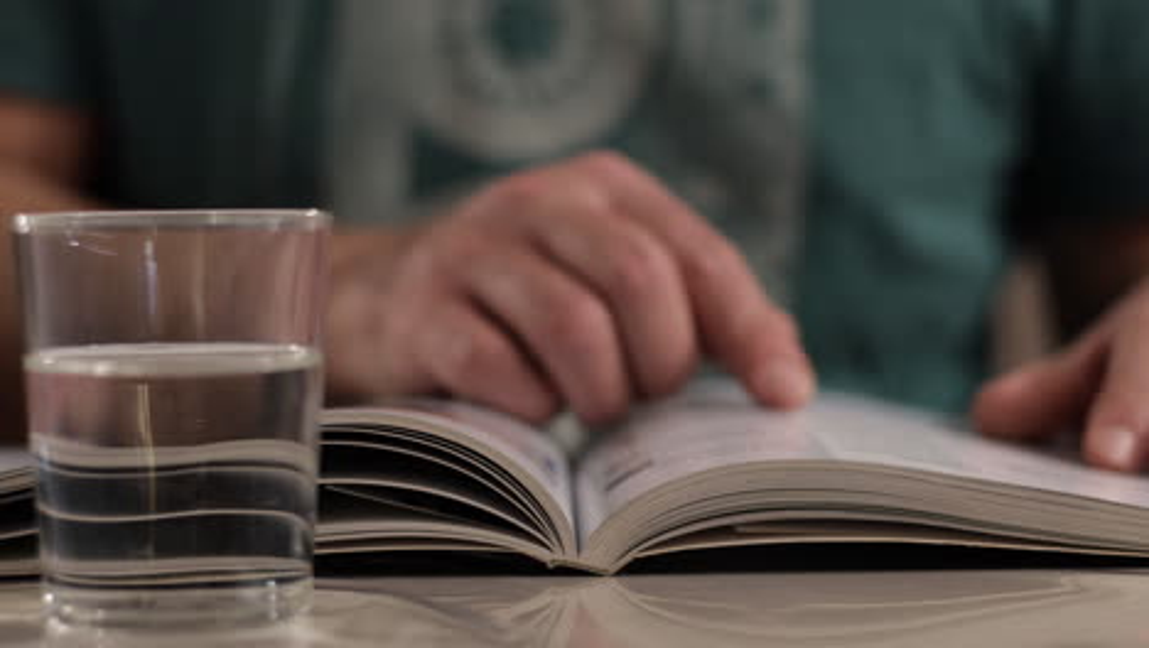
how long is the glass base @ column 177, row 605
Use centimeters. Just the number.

6.1

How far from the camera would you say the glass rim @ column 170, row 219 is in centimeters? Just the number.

44.2

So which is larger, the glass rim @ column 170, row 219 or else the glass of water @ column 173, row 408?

glass of water

